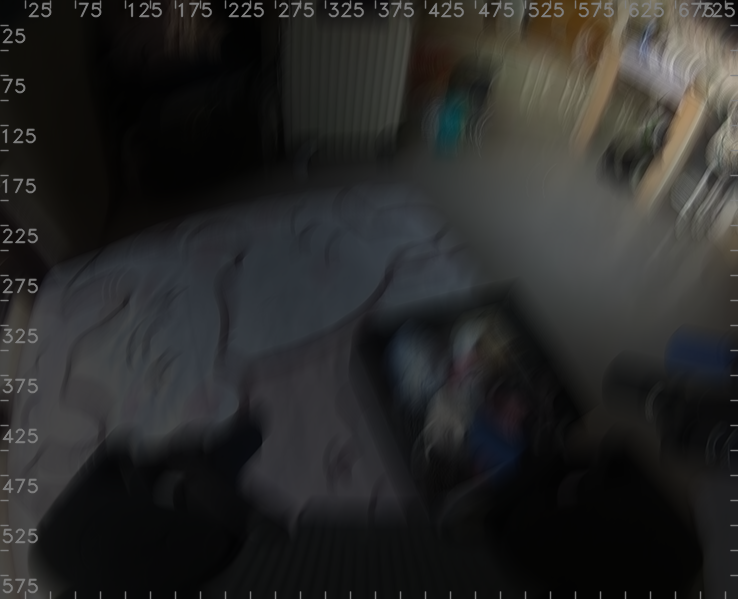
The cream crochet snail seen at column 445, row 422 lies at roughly 0.272 m from the camera.
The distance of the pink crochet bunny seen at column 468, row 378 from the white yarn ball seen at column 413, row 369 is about 0.058 m.
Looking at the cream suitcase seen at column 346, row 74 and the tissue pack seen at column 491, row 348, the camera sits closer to the tissue pack.
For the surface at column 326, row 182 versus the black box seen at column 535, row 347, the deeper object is the surface at column 326, row 182.
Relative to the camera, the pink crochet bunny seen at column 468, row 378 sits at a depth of 0.322 m.
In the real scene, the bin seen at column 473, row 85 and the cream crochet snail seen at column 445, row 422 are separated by 1.383 m, point to point.
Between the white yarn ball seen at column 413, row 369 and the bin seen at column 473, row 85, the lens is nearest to the white yarn ball.
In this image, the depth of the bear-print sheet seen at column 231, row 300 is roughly 0.417 m.
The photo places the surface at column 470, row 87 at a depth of 1.068 m.
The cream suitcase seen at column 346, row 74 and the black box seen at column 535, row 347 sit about 0.841 m from each other.
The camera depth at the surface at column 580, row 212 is 0.977 m.
